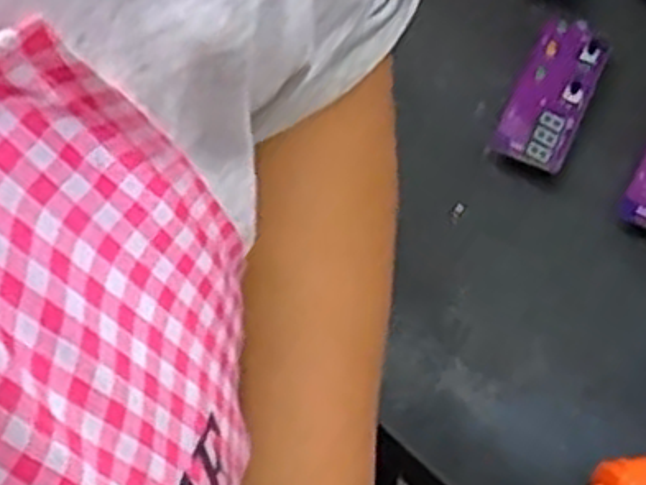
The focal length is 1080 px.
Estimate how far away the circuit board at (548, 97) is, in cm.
72.4
